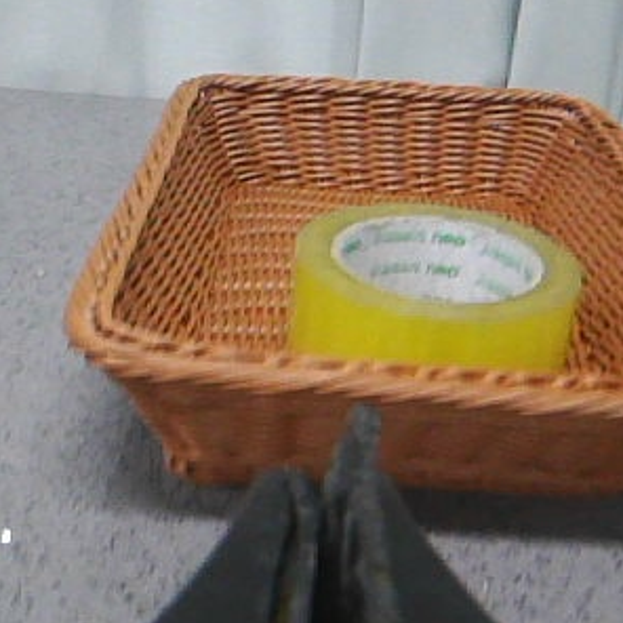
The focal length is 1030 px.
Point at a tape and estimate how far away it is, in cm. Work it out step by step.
Location: (417, 299)
Endpoints: (293, 275), (578, 294)
Span in the image = √((578 - 293)² + (294 - 275)²) = 286 px
Real span ≈ 10.4 cm
Distance from the camera = focal length · real span / span in the image = 1030 · 10.4 / 286 = 37.5 cm
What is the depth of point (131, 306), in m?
0.37
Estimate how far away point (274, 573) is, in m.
0.09
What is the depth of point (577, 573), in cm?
33.4
